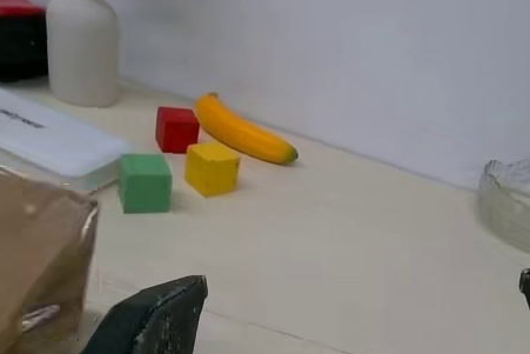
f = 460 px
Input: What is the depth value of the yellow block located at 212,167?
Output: Depth: 47.0 centimeters.
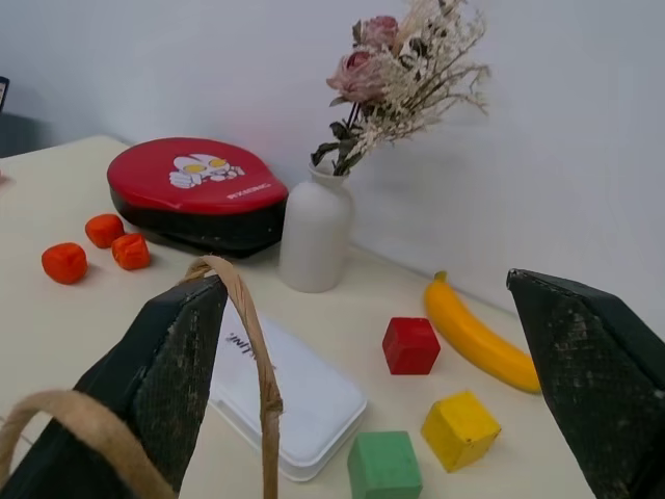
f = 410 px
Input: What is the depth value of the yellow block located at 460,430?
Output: Depth: 32.0 centimeters.
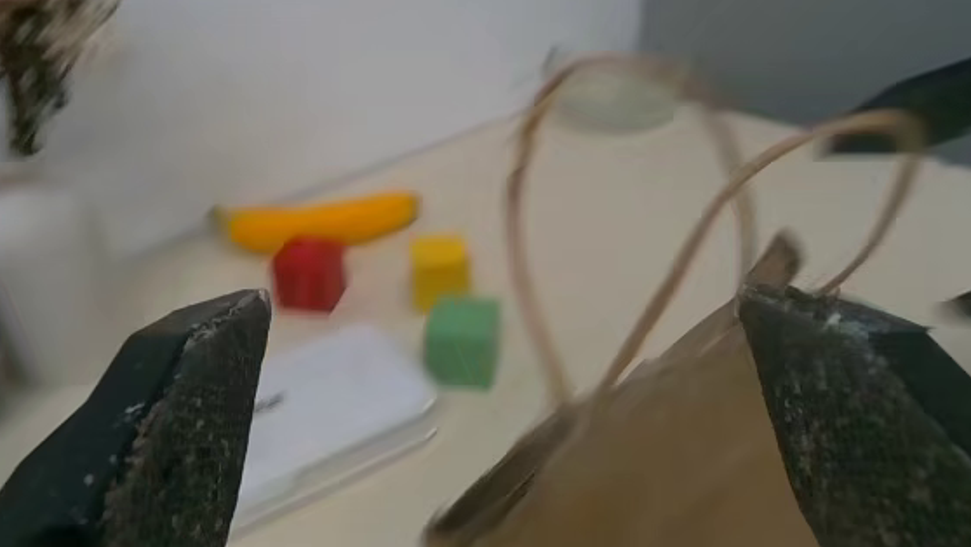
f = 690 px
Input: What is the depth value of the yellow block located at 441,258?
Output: Depth: 48.0 centimeters.
